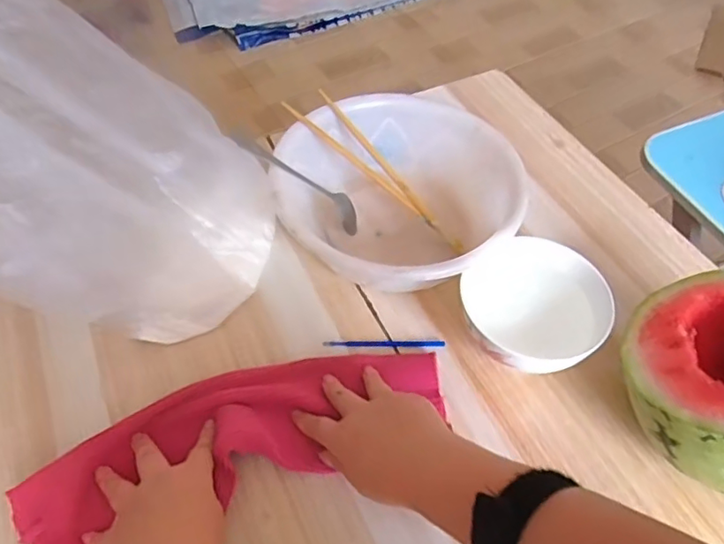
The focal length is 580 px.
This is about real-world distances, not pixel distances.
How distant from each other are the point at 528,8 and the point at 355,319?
1602mm

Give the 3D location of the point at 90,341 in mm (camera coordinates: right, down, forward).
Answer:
(-246, 63, 526)

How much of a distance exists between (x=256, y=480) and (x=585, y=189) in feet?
1.57

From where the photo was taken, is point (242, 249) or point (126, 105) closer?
point (126, 105)

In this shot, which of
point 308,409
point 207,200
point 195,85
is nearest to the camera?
point 308,409

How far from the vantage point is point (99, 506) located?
0.43 m

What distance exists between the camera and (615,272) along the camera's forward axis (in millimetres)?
605

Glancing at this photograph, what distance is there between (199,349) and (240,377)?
0.05 metres

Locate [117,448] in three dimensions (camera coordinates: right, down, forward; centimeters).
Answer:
(-19.3, 13.9, 45.9)

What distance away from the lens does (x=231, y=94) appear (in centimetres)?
168.2

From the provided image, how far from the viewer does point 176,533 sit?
0.35 meters

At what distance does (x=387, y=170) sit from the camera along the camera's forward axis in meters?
0.61

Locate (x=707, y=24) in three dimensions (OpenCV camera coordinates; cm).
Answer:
(113.9, -81.6, 191.6)

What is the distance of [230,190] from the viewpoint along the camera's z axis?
1.841 ft

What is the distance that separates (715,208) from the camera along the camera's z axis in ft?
2.12

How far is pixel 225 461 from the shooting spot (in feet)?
1.39

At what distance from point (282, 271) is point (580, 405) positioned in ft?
0.98

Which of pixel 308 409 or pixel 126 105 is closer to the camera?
pixel 126 105

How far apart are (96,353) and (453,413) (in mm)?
319

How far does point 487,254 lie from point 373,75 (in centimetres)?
133.3

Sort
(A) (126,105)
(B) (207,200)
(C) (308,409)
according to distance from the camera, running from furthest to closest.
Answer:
(B) (207,200) → (C) (308,409) → (A) (126,105)

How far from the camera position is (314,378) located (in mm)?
502

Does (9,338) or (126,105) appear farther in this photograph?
(9,338)
